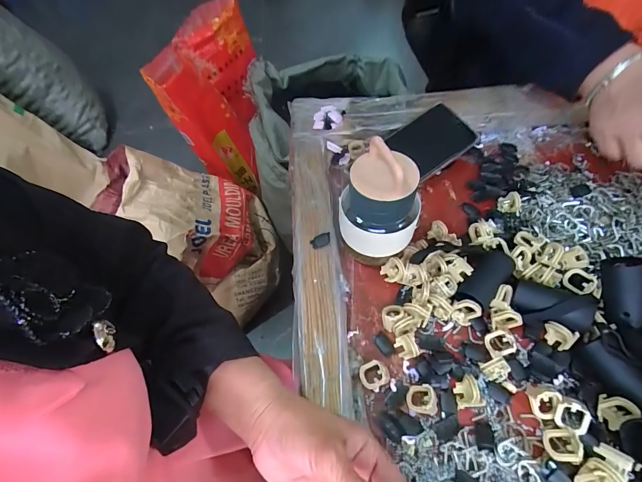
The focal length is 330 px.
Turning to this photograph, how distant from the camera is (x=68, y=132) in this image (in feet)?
4.944

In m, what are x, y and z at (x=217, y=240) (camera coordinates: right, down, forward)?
(-0.254, -0.001, 0.798)

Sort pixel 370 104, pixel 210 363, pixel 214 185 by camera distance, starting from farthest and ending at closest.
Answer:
pixel 214 185 > pixel 370 104 > pixel 210 363

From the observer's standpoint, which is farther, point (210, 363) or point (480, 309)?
point (480, 309)

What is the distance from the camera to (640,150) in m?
0.321

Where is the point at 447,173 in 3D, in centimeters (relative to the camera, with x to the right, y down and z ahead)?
(16.5, -8.8, 42.6)

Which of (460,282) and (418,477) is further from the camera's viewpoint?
(460,282)

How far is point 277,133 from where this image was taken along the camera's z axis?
686 millimetres

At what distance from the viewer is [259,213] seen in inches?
35.92

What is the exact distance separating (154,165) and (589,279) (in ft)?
2.647

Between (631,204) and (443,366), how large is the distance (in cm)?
29.4

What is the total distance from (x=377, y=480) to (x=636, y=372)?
0.223m

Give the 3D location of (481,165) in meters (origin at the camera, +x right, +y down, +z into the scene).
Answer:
(0.207, -0.097, 0.421)

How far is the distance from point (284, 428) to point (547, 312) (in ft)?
0.806

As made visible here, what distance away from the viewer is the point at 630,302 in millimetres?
284

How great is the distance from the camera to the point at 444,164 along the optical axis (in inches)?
16.01

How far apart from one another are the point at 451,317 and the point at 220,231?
2.020ft

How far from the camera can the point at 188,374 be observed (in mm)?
251

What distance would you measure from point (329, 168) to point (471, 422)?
12.44 inches

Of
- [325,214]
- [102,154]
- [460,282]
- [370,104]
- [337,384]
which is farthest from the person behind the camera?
[102,154]

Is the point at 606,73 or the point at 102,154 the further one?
the point at 102,154

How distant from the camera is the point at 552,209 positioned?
36.0cm

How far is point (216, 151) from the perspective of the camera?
878 mm
